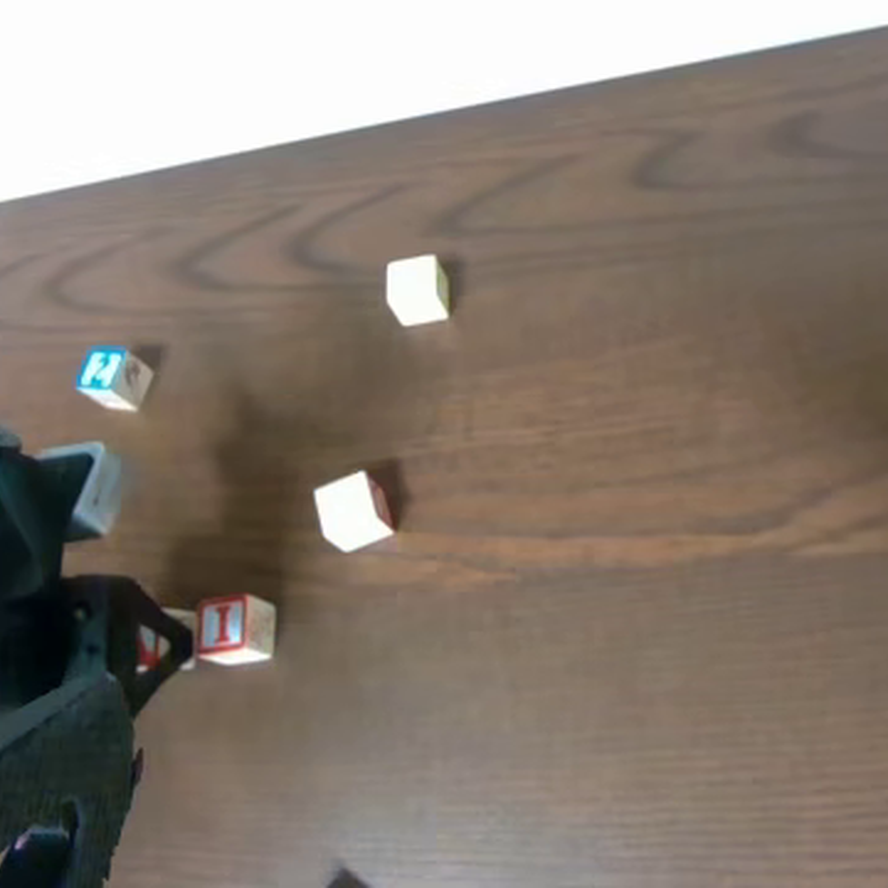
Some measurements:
**Question:** Cutting a strip off one side of this photo to lose the block at [353, 509] but keep the cube at [112, 378], which side should I cut, left or right?
A: left
B: right
**Answer:** B: right

**Question:** For someone opposite the camera, to bring the block at [353, 509] closer to the cube at [112, 378], should I say move it to your right or left?
A: left
B: right
**Answer:** B: right

